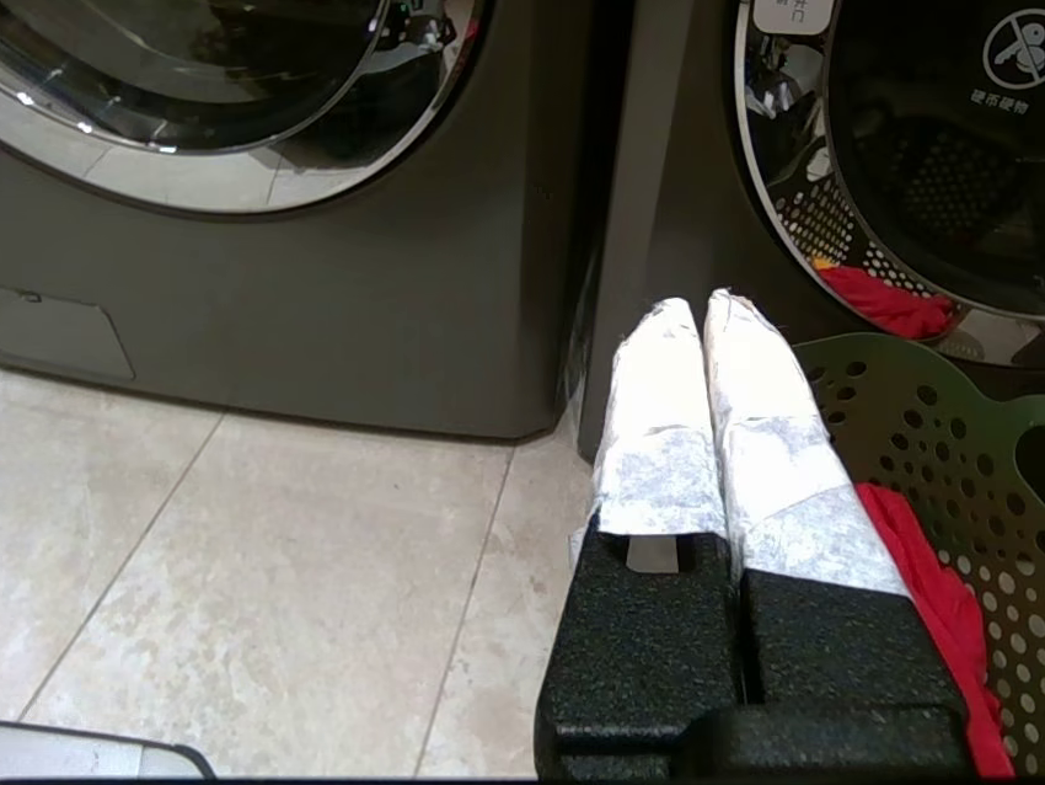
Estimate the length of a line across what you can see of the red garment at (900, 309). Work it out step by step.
Real span: about 11.0 cm
Opposite edges: (828, 285), (948, 326)
Apparent span = sqrt((948 - 828)^2 + (326 - 285)^2) = 127 px
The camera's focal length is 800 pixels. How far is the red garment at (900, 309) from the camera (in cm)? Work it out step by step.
Depth = focal length * real span / apparent span = 800 * 11.0 / 127 = 69.3 cm
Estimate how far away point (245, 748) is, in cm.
65.9
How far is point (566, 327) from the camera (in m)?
0.83
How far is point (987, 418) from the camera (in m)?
0.64
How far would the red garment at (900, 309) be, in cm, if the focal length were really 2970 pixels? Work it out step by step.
Depth = focal length * real span / apparent span = 2970 * 11.0 / 127 = 257.2 cm
